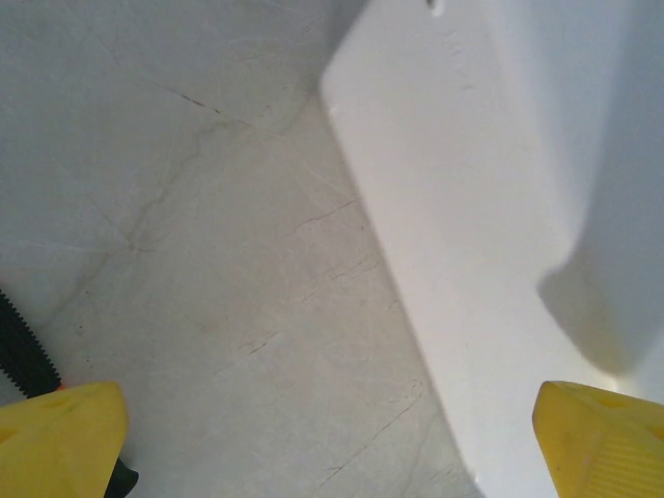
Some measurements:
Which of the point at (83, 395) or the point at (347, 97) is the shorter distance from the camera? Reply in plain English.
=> Closer: the point at (83, 395)
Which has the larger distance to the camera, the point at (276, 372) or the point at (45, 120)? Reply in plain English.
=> The farther one is the point at (276, 372).
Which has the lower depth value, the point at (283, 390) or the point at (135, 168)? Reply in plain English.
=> Going with the point at (135, 168).
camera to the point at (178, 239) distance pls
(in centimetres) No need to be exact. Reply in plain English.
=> 17 cm.
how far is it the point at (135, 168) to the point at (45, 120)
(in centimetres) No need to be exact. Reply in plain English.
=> It's about 3 cm.
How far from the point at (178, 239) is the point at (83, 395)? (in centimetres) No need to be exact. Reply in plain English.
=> Close to 10 cm.
